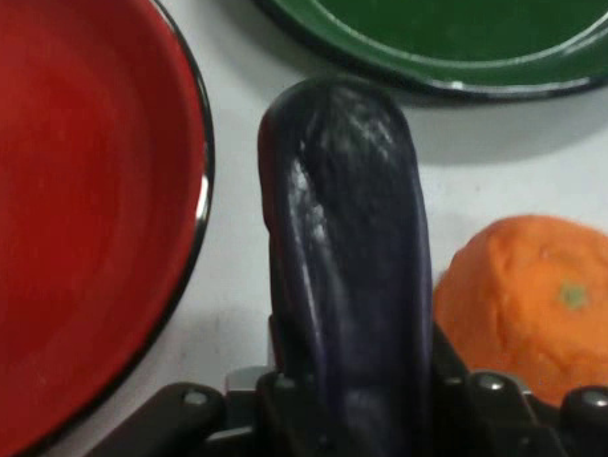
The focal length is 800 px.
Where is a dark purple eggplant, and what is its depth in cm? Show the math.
Location: (345, 218)
Opposite edges: (272, 288), (431, 275)
Size in pixels = √((431 - 272)² + (288 - 275)²) = 160 px
Physical size ≈ 3.2 cm
Distance = focal length × physical size / size in pixels = 800 × 3.2 / 160 = 16.0 cm
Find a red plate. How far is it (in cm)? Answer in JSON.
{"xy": [3, 125], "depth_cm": 32.2}
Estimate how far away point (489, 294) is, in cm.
24.8
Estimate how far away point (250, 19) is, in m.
0.346
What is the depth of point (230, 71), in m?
0.336
